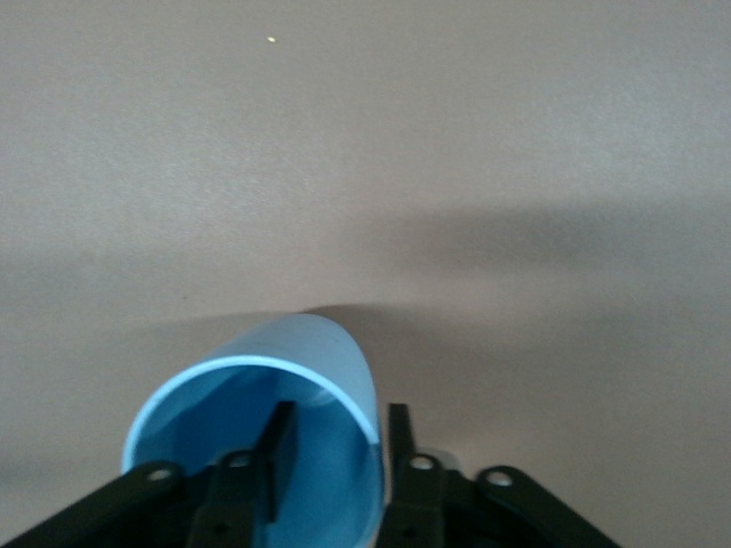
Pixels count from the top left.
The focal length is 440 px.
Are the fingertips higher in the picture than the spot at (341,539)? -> Yes.
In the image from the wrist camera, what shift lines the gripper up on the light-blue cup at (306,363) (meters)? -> I'd say 0.009 m left and 0.038 m up.
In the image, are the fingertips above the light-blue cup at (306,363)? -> No.
